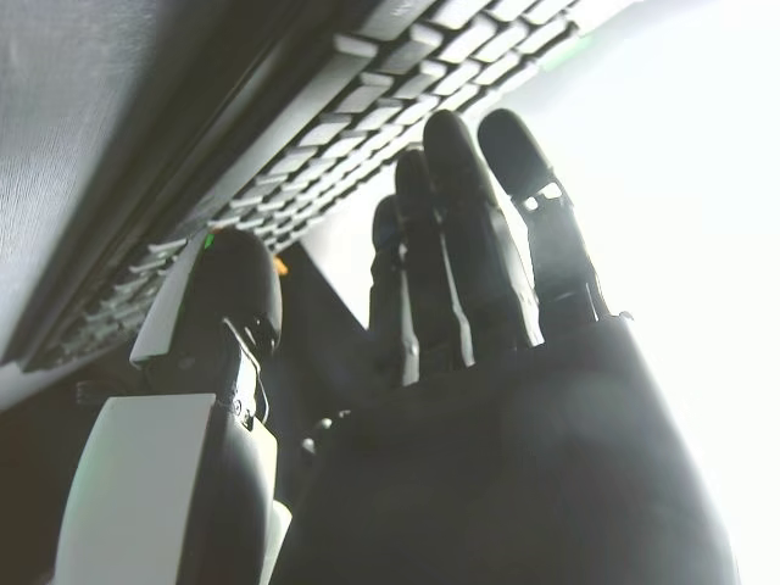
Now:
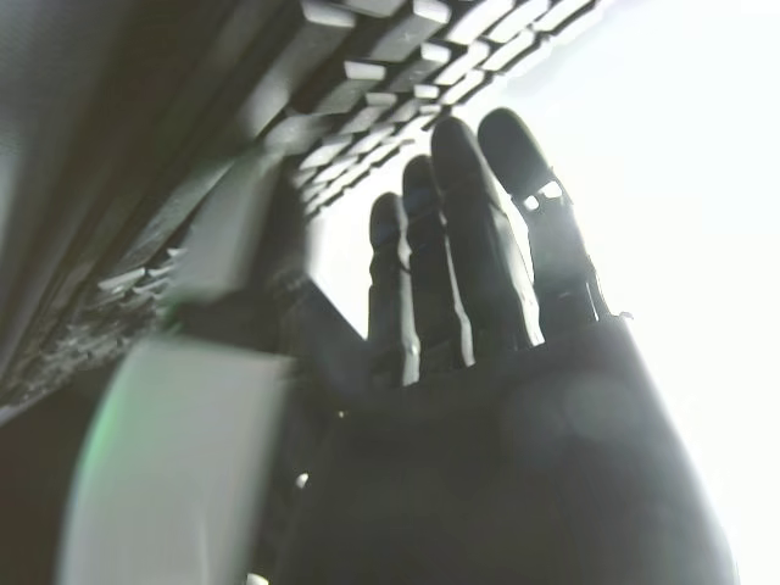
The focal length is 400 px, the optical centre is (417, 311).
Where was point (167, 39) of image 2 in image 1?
[235, 51]
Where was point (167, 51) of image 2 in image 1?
[234, 60]
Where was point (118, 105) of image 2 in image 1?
[192, 97]
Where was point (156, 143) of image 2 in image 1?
[216, 127]
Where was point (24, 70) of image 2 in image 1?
[136, 67]
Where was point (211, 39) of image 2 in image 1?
[267, 53]
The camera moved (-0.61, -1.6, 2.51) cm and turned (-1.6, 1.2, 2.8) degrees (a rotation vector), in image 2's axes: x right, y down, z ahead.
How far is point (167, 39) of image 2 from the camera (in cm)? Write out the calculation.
Same point in image 1: (235, 51)
Lens distortion: small
With the camera's turn undone = (235, 51) rotated by (1.6, -1.2, -2.8) degrees = (208, 42)
Parallax in x = 208 - 167 = 41 px
Pixels from centre = 208 - 417 = -209 px
Depth = (focal length × move right - pixels from centre × move ahead) / parallax = (400 × (-0.61) - (-209) × 2.51) / 41 = (-244 - (-524.59)) / 41 = 280.59 / 41 = 6.8 cm
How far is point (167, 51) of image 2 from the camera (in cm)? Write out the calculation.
Same point in image 1: (234, 60)
Lens distortion: small
With the camera's turn undone = (234, 60) rotated by (1.6, -1.2, -2.8) degrees = (208, 51)
Parallax in x = 208 - 167 = 41 px
Pixels from centre = 208 - 417 = -209 px
Depth = (focal length × move right - pixels from centre × move ahead) / parallax = (400 × (-0.61) - (-209) × 2.51) / 41 = (-244 - (-524.59)) / 41 = 280.59 / 41 = 6.8 cm
